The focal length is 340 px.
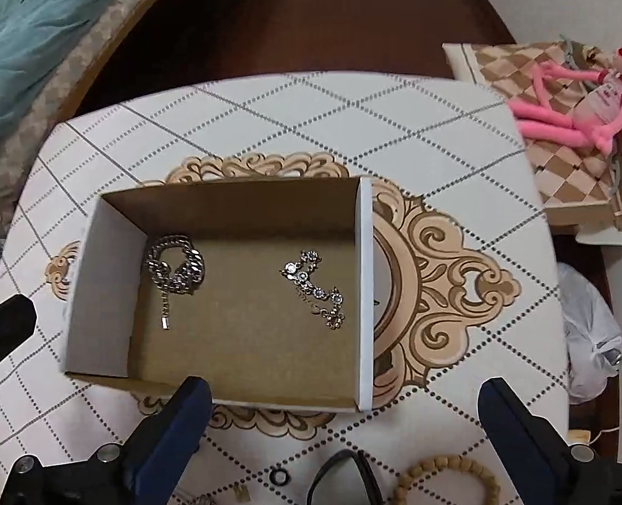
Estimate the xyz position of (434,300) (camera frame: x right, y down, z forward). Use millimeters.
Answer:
(84, 32, 223)

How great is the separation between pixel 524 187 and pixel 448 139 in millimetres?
79

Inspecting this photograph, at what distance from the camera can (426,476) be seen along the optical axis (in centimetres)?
17.9

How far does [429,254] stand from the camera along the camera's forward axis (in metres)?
0.235

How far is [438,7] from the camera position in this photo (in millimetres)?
1096

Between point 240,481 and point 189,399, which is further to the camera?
point 240,481

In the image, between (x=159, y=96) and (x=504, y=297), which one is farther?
(x=159, y=96)

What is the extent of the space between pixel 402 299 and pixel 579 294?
521 mm

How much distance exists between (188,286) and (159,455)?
0.182 metres

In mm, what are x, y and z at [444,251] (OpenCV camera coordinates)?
(96, -2, 235)

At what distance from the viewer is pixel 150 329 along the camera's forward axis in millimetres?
234

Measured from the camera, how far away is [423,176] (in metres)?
0.259

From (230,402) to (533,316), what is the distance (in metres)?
0.212

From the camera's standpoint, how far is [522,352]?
20.1 cm

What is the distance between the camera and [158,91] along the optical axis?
3.308 ft

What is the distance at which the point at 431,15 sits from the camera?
3.507ft

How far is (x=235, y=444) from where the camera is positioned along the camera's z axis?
20.0 centimetres

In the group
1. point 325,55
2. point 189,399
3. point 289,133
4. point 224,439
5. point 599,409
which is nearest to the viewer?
point 189,399

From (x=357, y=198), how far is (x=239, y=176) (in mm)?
126

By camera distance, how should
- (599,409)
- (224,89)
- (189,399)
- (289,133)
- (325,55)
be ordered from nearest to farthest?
1. (189,399)
2. (289,133)
3. (224,89)
4. (599,409)
5. (325,55)

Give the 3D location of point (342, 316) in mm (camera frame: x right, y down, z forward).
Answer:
(21, 42, 223)

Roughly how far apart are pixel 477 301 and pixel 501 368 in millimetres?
51

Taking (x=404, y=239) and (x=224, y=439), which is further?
(x=404, y=239)
